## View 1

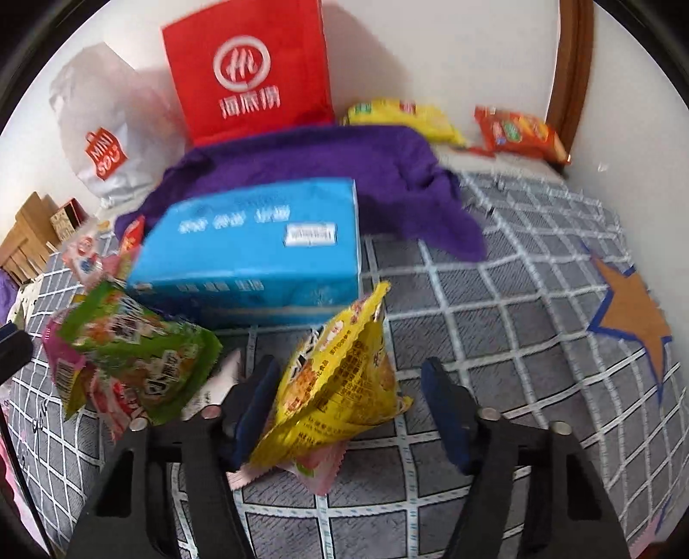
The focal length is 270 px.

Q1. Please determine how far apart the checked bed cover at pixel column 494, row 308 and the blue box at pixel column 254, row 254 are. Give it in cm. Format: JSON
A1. {"estimate_cm": 15}

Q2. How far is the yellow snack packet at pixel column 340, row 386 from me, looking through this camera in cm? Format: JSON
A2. {"estimate_cm": 8}

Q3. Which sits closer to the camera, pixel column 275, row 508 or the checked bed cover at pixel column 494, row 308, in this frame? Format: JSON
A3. {"estimate": "pixel column 275, row 508"}

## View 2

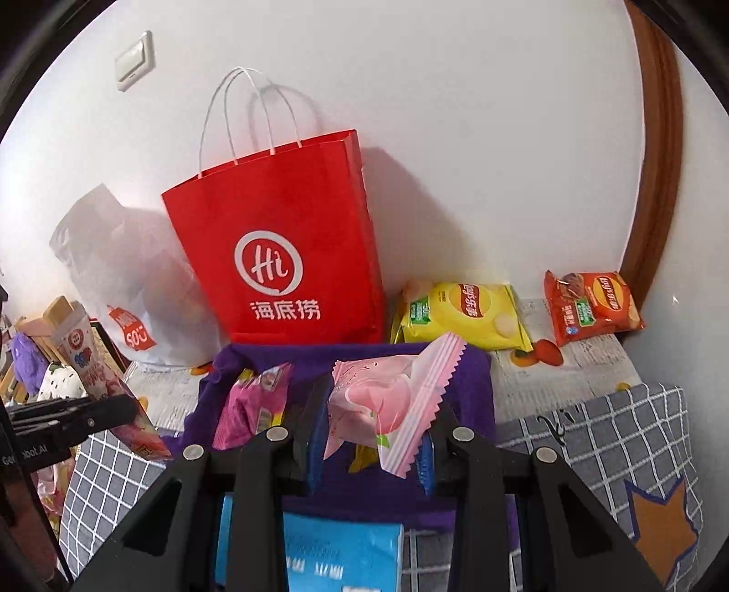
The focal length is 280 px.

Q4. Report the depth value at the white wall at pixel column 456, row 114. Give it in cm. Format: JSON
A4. {"estimate_cm": 27}

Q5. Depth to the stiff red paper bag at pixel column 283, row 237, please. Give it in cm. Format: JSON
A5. {"estimate_cm": 27}

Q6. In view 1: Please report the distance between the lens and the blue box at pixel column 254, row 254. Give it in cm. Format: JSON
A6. {"estimate_cm": 12}

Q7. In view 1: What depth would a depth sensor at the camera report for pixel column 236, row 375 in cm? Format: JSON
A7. {"estimate_cm": 12}

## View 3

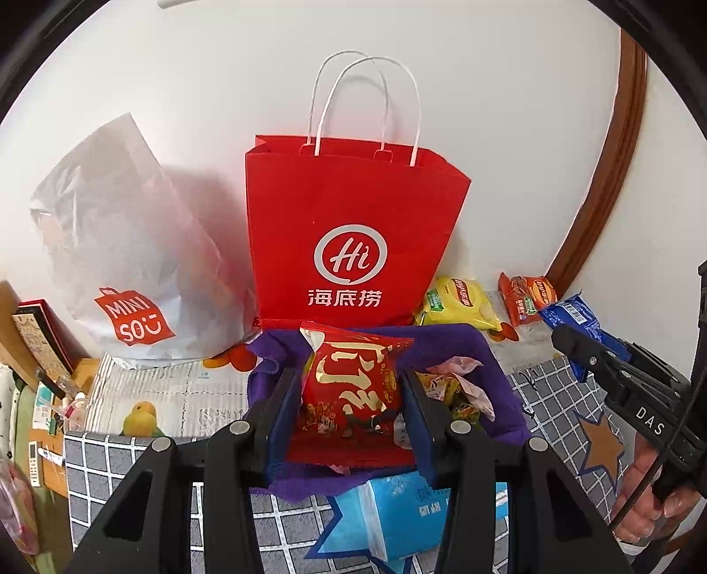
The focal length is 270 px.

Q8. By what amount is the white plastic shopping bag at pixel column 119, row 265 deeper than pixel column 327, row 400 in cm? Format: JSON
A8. {"estimate_cm": 9}

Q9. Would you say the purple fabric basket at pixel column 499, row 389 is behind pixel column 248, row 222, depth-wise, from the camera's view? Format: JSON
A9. {"estimate": true}

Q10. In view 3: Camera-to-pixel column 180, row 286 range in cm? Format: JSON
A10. {"estimate_cm": 24}

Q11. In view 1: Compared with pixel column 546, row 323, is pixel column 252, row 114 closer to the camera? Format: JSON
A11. {"estimate": false}

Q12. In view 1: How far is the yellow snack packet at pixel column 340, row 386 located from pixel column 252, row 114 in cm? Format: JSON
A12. {"estimate_cm": 39}

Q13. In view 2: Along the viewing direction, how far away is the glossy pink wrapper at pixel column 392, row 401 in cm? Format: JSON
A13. {"estimate_cm": 9}

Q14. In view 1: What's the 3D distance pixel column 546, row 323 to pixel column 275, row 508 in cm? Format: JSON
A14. {"estimate_cm": 20}

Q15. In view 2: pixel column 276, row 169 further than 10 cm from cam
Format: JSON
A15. {"estimate": true}

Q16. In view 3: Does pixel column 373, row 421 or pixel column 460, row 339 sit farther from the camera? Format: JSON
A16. {"estimate": "pixel column 460, row 339"}

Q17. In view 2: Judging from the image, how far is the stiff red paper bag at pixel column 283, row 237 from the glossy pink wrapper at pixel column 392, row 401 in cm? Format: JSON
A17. {"estimate_cm": 23}

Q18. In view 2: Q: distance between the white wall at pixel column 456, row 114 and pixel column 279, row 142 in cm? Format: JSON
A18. {"estimate_cm": 23}

